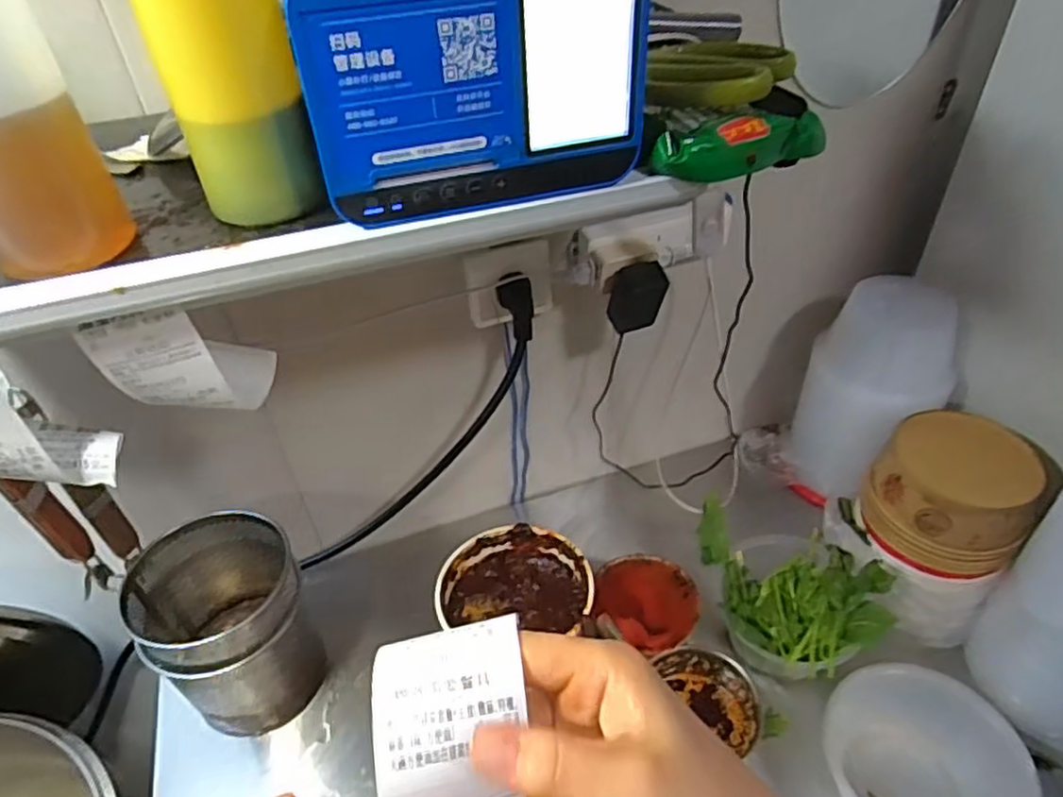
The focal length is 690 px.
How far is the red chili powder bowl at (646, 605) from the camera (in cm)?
76.6
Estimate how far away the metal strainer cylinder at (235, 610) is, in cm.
71.9
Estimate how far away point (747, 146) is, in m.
0.39
